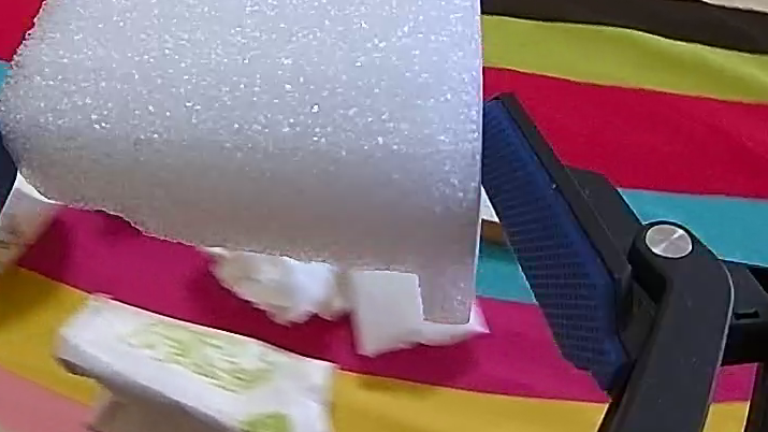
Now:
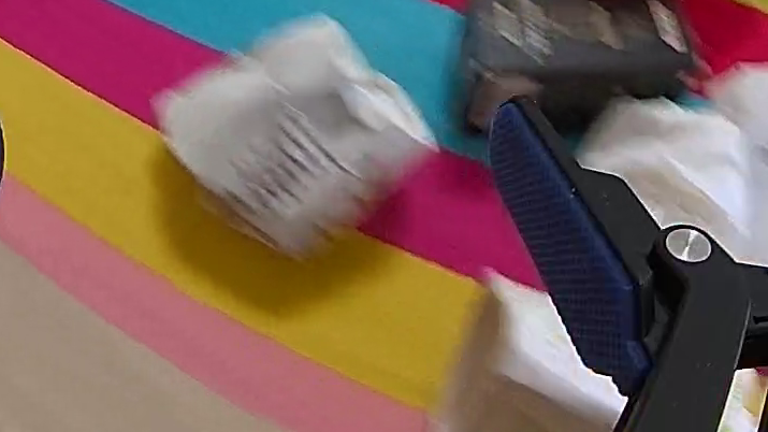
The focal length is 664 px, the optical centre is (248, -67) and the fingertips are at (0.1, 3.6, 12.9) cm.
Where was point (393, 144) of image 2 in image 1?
[21, 204]
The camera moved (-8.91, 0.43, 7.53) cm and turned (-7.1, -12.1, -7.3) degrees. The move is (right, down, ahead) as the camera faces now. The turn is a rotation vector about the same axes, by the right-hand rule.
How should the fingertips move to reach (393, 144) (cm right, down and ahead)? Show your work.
Match in image 1: (21, 204)
Lens distortion: too large to triangulate
Depth ≈ 17.3 cm
Right of the camera ≈ 4.0 cm
Down from the camera ≈ 5.8 cm
From the fingertips = (right, down, depth) − fingertips = (4.0, 5.8, 17.3) − (0.1, 3.6, 12.9) = (3.9, 2.2, 4.4) cm
Is that point where the fingertips would close? no
